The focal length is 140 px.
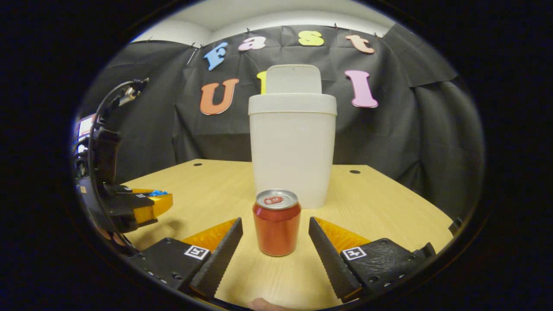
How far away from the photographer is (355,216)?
26.4 cm

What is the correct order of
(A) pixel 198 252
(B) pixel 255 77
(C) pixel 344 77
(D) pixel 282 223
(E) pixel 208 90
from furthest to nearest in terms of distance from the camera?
(E) pixel 208 90
(B) pixel 255 77
(C) pixel 344 77
(D) pixel 282 223
(A) pixel 198 252

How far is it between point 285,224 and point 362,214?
0.774 ft

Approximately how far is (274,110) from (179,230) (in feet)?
1.180

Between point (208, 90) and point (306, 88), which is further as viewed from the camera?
point (208, 90)

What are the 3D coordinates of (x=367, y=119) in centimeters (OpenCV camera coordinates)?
(50.8, -26.8, 62.7)

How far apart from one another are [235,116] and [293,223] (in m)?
0.822

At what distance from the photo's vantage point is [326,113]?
0.850 feet

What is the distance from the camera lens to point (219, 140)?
0.855 meters

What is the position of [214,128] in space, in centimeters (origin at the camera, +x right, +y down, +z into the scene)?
(-43.1, -24.5, 84.5)

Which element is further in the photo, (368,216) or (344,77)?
(344,77)

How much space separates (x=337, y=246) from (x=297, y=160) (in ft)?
0.765

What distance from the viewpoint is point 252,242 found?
202 millimetres

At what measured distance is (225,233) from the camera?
106 mm

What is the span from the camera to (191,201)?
1.086ft

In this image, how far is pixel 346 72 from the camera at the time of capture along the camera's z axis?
59.5cm

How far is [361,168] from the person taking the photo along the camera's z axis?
659 mm

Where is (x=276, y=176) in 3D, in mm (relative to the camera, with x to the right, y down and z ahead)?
(-2, 41, 321)

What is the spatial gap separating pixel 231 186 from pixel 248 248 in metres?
0.305

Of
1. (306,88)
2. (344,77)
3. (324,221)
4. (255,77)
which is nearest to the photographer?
(324,221)

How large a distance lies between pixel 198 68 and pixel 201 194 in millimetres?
1210

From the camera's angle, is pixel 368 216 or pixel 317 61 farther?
pixel 317 61

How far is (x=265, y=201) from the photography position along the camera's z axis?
0.540 ft
